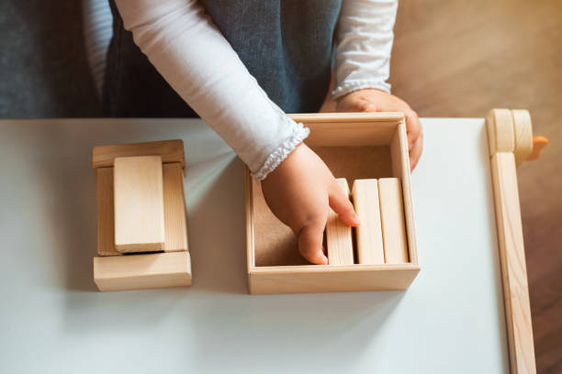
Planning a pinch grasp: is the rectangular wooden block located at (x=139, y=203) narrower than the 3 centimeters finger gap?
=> Nope.
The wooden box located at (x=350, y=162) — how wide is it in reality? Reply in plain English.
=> The breadth of the wooden box located at (x=350, y=162) is about 17.6 centimeters.
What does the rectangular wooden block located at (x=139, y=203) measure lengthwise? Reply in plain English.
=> In the real world, the longest dimension of the rectangular wooden block located at (x=139, y=203) is about 8.3 centimeters.
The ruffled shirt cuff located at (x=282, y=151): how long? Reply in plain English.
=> The length of the ruffled shirt cuff located at (x=282, y=151) is about 6.1 centimeters.
